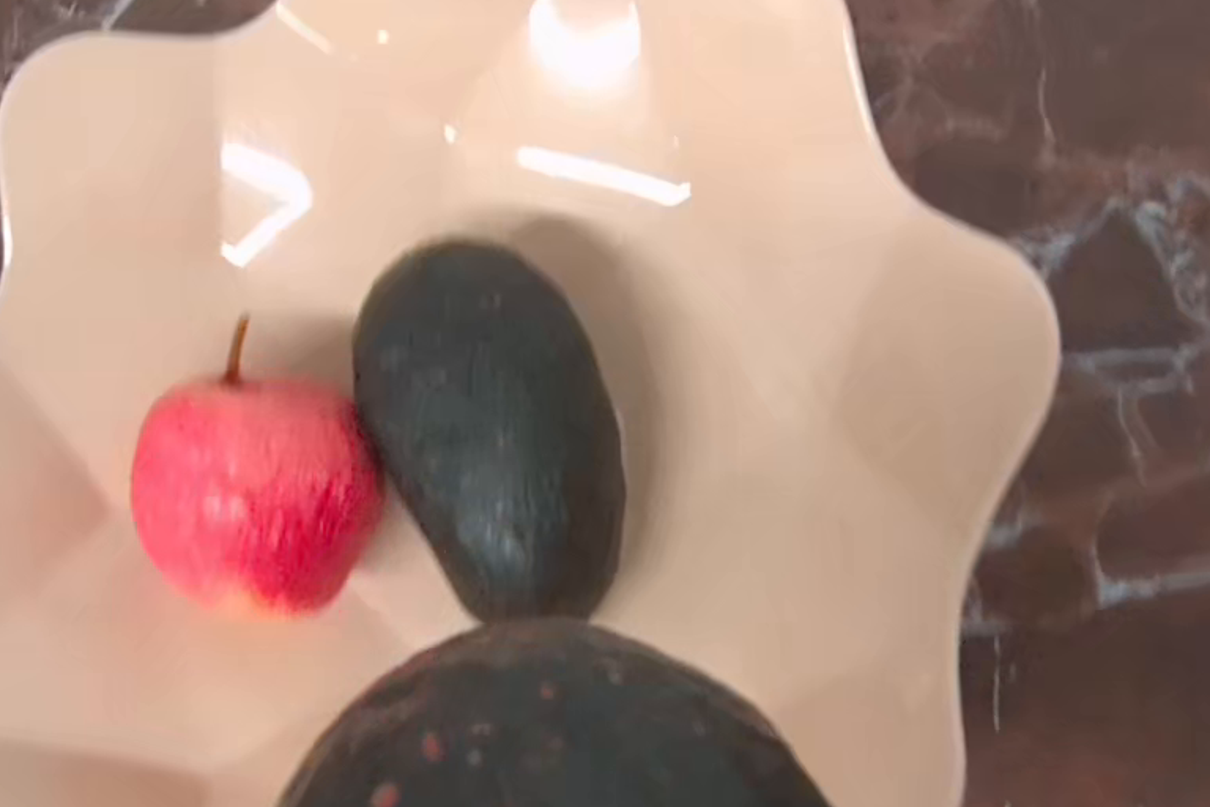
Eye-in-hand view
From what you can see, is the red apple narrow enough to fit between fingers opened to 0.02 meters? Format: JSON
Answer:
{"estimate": false}
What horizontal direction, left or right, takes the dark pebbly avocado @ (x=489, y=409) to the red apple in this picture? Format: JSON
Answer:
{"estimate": "left"}
